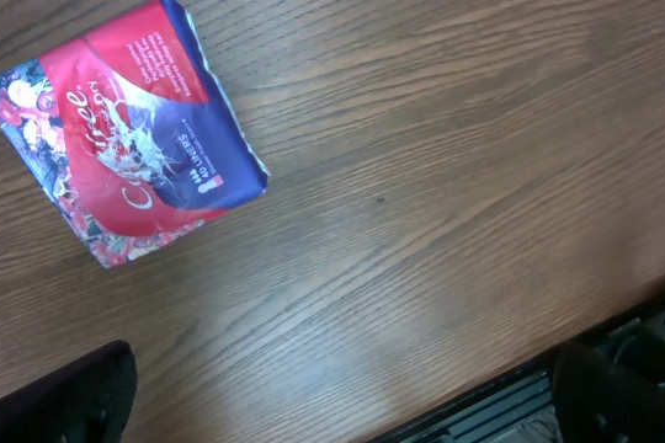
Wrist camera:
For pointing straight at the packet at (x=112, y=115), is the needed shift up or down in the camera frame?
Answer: Up.
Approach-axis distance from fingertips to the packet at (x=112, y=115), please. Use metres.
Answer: Approx. 0.162 metres.
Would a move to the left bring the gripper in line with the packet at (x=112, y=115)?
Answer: Yes.
